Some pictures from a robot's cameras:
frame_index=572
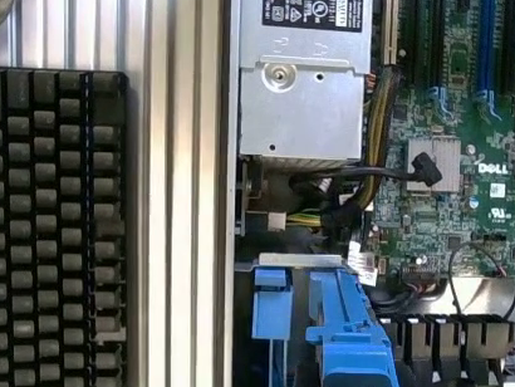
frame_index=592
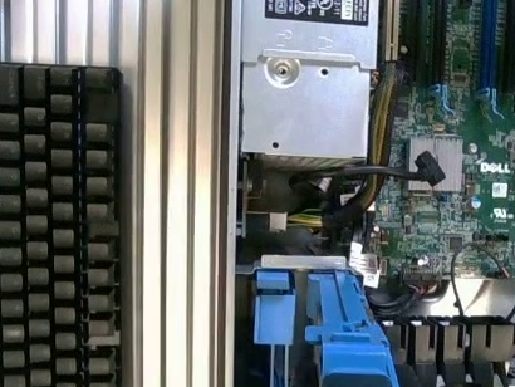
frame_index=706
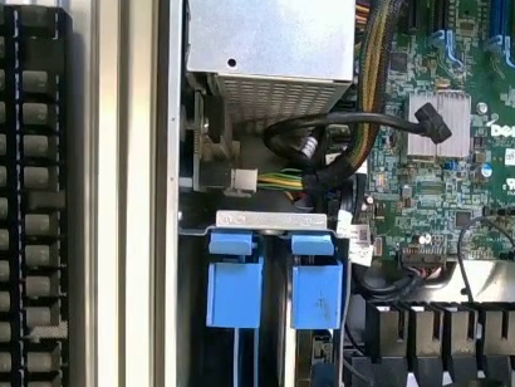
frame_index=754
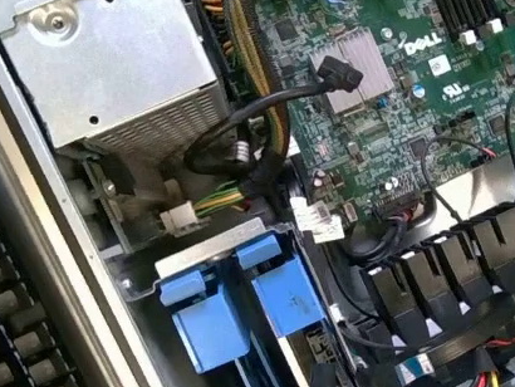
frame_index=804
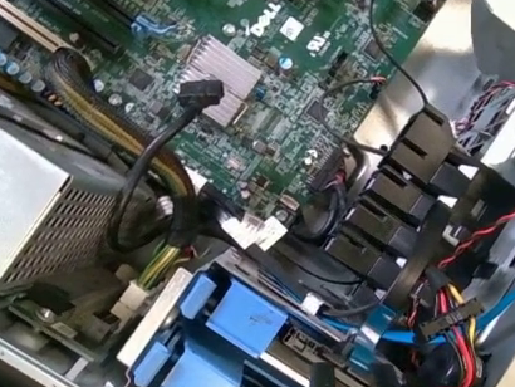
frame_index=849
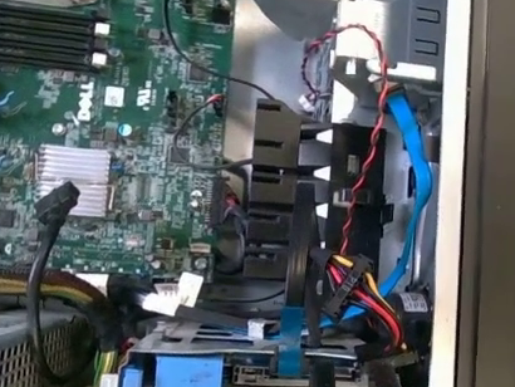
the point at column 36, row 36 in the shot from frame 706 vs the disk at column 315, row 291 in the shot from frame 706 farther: point at column 36, row 36 in the shot from frame 706
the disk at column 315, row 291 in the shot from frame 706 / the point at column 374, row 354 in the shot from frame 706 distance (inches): 4
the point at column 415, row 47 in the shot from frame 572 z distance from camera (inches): 15
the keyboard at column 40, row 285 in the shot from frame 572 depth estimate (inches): 15
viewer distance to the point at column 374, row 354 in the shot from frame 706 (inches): 10
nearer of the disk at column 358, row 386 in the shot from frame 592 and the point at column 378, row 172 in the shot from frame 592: disk at column 358, row 386 in the shot from frame 592
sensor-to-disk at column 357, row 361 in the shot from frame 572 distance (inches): 5
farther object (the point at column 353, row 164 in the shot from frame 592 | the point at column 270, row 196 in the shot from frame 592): point at column 270, row 196 in the shot from frame 592
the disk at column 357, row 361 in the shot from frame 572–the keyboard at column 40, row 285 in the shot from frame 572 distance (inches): 13
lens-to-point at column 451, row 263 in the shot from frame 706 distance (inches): 14
